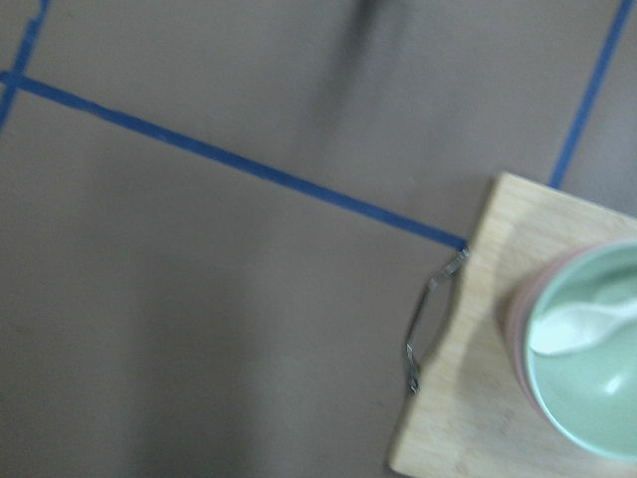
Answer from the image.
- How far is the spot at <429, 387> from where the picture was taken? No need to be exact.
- Maybe 0.34 m.
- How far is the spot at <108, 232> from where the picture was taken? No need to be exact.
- Maybe 0.34 m.
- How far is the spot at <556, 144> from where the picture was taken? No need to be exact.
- Maybe 0.35 m.
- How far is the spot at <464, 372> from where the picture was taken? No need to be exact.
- Maybe 0.34 m.
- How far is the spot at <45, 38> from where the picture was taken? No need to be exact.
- Maybe 0.33 m.
